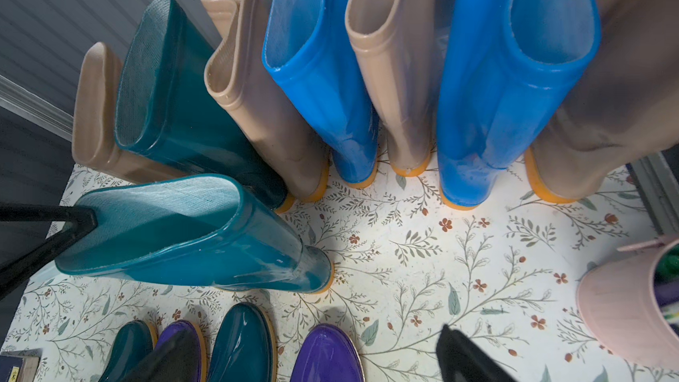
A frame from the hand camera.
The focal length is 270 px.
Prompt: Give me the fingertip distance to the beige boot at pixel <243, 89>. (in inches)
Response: About 7.4 inches from the beige boot at pixel <243, 89>.

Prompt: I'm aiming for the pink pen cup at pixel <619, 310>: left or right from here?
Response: Going by the photo, right.

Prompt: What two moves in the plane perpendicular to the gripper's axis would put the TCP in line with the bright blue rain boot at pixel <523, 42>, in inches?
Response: The move is 4.1 inches to the right and 3.6 inches up.

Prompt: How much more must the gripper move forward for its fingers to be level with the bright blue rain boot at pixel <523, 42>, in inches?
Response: 3.8 inches ahead.

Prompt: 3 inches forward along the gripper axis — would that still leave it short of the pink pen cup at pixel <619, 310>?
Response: yes

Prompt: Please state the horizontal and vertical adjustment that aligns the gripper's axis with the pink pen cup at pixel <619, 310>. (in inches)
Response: The alignment correction needed for the pink pen cup at pixel <619, 310> in the gripper's own frame is 10.2 inches to the right and 4.0 inches down.

